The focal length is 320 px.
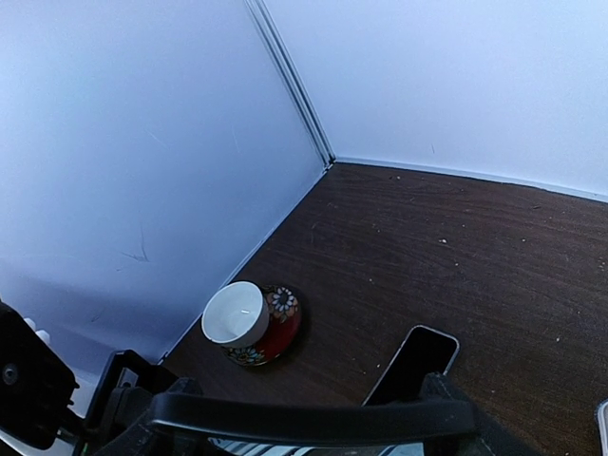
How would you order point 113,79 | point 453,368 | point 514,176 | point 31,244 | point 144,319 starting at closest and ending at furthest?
point 453,368 < point 31,244 < point 113,79 < point 514,176 < point 144,319

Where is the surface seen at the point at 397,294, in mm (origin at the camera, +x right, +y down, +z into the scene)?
(138, 107, 480)

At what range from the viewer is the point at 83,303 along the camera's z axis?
1.626 feet

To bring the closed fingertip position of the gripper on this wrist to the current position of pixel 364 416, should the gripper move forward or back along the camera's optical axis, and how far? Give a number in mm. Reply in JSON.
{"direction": "back", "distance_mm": 35}

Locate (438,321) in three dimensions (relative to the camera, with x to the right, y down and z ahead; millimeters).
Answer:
(184, 136, 419)

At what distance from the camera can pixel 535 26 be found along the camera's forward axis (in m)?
0.34

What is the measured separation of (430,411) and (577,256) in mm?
500

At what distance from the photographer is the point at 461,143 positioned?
58.8cm

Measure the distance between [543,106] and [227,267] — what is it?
725mm

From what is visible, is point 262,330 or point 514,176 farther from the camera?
point 514,176

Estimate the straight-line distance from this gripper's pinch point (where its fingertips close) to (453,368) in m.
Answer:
0.35

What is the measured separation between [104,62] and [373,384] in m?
0.68

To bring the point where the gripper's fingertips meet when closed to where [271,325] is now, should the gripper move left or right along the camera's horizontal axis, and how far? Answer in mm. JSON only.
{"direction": "left", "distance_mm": 65}

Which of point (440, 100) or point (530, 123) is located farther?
point (440, 100)

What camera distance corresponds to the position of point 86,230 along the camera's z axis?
0.49m

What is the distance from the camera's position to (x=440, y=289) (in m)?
0.46

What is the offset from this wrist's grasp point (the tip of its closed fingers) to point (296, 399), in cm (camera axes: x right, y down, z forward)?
(-1.9, 19.4, 32.5)

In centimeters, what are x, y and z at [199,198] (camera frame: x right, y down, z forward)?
(-22.8, -5.8, 64.3)

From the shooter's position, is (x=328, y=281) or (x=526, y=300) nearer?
(x=526, y=300)

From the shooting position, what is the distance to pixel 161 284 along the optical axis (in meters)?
0.61

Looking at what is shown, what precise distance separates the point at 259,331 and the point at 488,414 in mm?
347

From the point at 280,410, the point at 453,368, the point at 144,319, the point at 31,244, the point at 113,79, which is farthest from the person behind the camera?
the point at 144,319

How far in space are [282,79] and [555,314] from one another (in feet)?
2.43

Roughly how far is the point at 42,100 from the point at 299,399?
630 mm

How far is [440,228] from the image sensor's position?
1.760ft

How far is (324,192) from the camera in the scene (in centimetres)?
75.3

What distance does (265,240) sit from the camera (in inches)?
28.01
